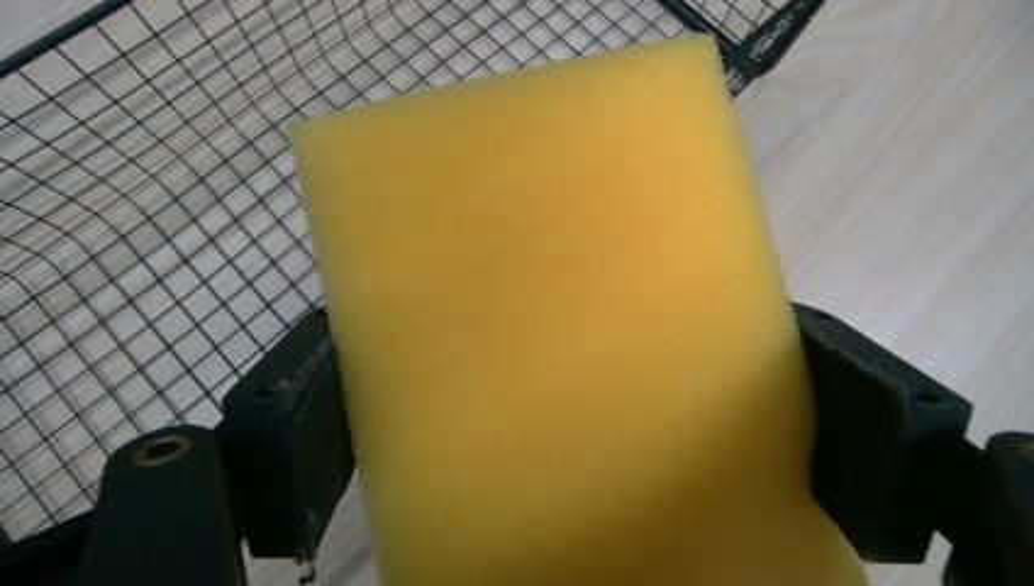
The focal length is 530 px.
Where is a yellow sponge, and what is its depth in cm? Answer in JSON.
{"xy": [554, 321], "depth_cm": 7.5}
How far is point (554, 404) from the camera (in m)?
0.074
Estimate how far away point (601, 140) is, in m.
0.076
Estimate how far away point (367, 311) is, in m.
0.075
